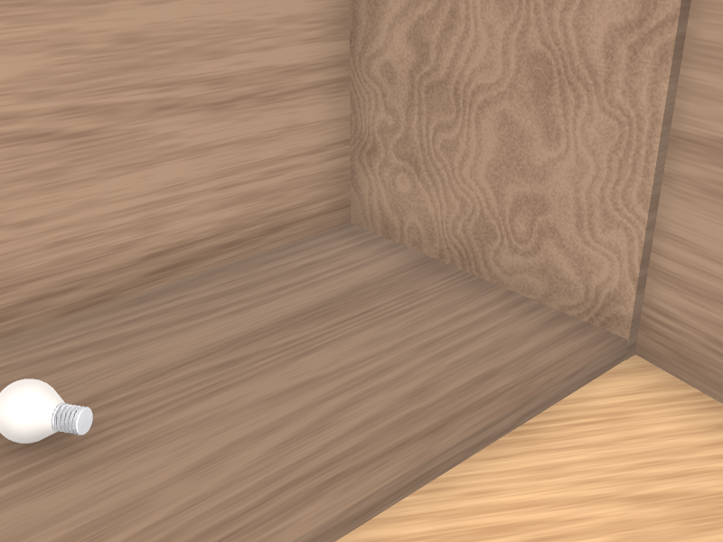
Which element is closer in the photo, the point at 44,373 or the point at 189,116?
the point at 44,373

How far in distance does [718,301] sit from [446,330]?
0.156m

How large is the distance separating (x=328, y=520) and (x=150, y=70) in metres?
0.303

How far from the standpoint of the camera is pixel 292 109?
60.1 cm

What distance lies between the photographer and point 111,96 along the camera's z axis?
506 millimetres

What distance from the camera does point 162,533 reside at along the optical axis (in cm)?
35.5

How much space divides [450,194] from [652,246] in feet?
0.499

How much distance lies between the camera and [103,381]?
463 millimetres

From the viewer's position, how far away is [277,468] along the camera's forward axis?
394mm

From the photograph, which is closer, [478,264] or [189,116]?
[189,116]

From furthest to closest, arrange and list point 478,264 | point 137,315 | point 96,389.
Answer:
1. point 478,264
2. point 137,315
3. point 96,389

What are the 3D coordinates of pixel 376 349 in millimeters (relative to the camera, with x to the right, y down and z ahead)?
(9, 47, 495)

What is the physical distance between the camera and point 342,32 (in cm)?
60.9

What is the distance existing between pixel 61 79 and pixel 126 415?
199 millimetres

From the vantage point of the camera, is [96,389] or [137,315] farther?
[137,315]

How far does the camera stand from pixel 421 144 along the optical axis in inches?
23.26

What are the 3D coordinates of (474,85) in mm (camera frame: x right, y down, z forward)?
(73, -120, 539)

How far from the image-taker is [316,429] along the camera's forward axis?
0.422m

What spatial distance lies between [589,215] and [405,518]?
221mm

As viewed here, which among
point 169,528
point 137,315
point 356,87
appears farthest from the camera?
point 356,87

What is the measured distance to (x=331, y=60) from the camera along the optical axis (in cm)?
61.1

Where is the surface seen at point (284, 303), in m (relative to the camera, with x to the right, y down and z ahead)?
(-0.051, 0.022, 0.548)

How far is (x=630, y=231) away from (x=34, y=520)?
347 mm
